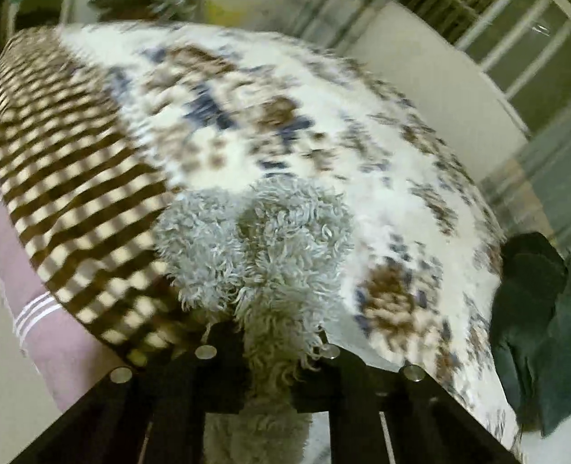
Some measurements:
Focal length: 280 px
Find a floral blanket and give the pixel. [307, 108]
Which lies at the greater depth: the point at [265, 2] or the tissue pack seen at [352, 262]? Not visible
